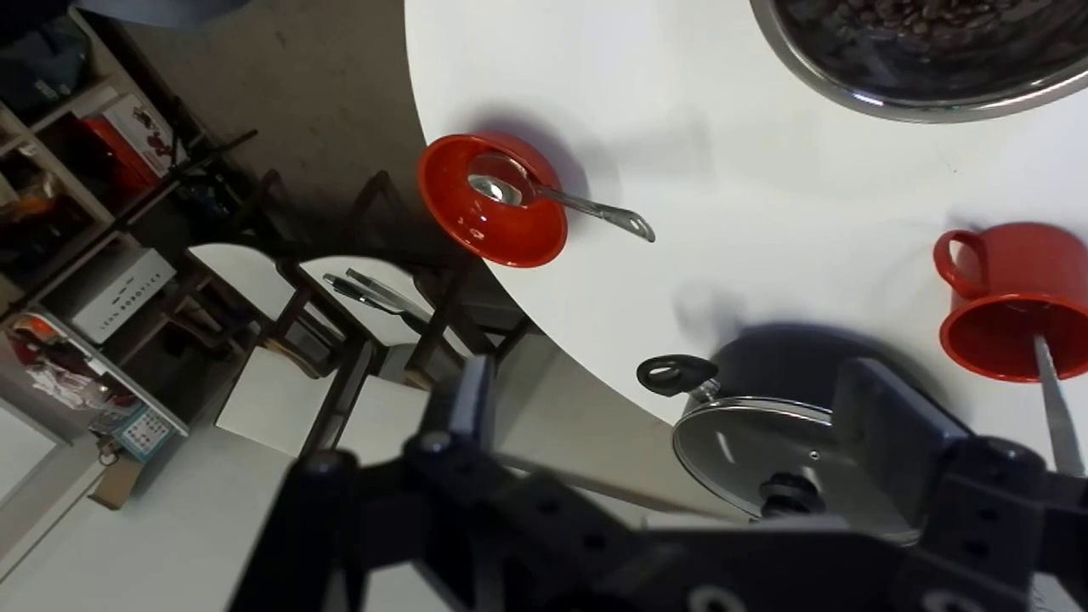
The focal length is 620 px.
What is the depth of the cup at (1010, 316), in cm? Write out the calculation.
Actual size: about 11.2 cm
Endpoints: (1010, 223), (1010, 380)
Size in pixels = 380 - 223 = 157 px
Depth = focal length * actual size / size in pixels = 620 * 11.2 / 157 = 44.2 cm
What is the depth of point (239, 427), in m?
1.885
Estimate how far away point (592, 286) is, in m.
0.733
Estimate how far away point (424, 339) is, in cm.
143.5
